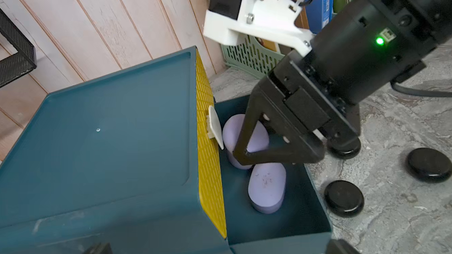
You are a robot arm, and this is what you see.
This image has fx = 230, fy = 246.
Work out how far left or right the drawer at pixel (110, 141) is from the claw. 93 mm to the left
How far ahead of your fingertips is the drawer at pixel (110, 141), counting only the way the gripper faces? 105 mm
